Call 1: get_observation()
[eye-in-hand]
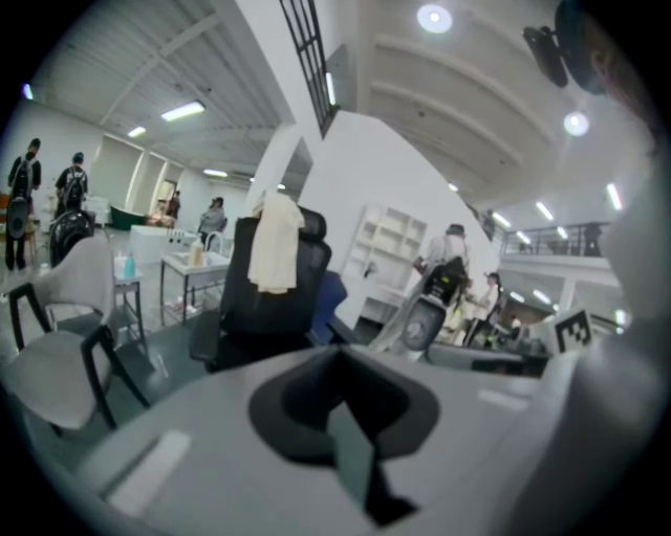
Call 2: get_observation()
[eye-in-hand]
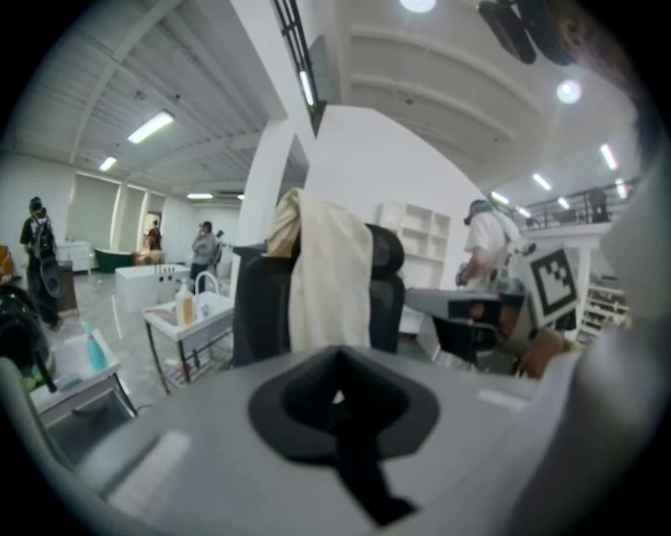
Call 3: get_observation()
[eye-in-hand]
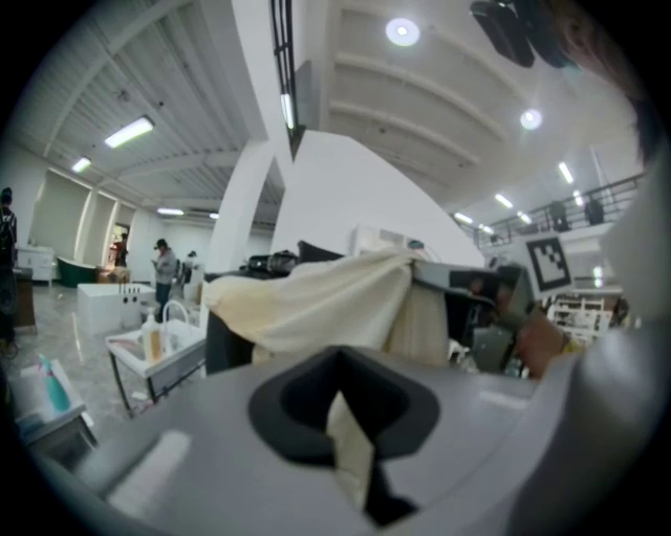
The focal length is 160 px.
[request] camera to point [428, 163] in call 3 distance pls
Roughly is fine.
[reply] 463cm
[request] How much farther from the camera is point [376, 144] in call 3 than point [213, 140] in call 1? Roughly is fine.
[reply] 205cm
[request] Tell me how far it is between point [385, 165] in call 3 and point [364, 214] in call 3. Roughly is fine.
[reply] 110cm
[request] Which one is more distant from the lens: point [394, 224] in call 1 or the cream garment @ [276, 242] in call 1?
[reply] Point [394, 224] in call 1
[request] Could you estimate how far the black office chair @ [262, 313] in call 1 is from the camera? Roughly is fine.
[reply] 71cm
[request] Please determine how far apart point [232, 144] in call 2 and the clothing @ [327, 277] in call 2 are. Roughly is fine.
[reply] 272cm
